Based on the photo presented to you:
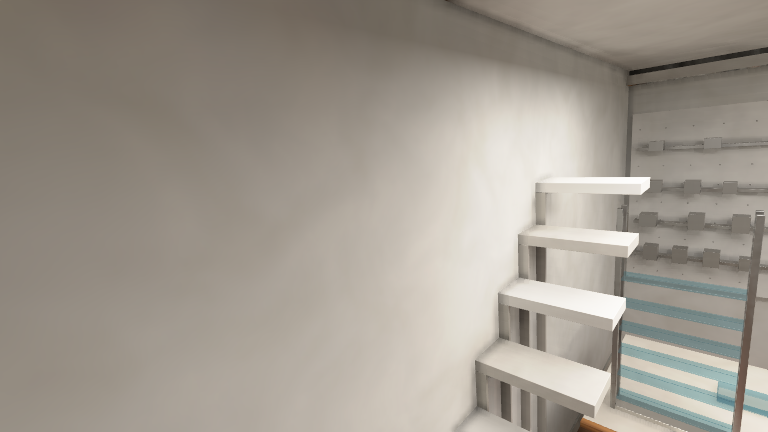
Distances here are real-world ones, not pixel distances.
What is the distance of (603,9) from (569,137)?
85.7 cm

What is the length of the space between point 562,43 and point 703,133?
1893 mm

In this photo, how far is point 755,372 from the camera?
2.11 m

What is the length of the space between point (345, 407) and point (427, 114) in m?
0.91

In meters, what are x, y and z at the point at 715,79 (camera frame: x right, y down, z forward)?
(2.615, -1.077, 2.855)

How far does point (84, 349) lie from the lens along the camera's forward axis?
580mm

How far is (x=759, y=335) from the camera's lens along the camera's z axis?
2976 millimetres

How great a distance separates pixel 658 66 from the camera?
3077 mm

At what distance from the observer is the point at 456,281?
1.38 metres

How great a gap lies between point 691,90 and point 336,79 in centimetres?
341.7

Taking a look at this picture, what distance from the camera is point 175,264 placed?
2.189 ft

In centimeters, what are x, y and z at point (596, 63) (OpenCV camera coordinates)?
(145.9, -104.7, 248.5)

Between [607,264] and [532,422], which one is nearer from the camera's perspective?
[532,422]

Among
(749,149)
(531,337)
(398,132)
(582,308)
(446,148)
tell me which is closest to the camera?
(398,132)

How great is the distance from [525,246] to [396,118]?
3.337ft

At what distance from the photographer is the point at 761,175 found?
274.1cm

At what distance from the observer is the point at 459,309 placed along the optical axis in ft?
4.61

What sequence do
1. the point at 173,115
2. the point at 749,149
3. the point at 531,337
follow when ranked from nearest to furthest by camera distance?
the point at 173,115, the point at 531,337, the point at 749,149

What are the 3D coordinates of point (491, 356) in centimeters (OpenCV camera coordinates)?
(45.6, 59.6, 153.6)

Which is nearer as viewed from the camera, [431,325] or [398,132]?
[398,132]

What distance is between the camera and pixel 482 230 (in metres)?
1.49

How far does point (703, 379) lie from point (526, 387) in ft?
4.97

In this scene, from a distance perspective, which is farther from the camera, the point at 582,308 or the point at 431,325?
the point at 582,308
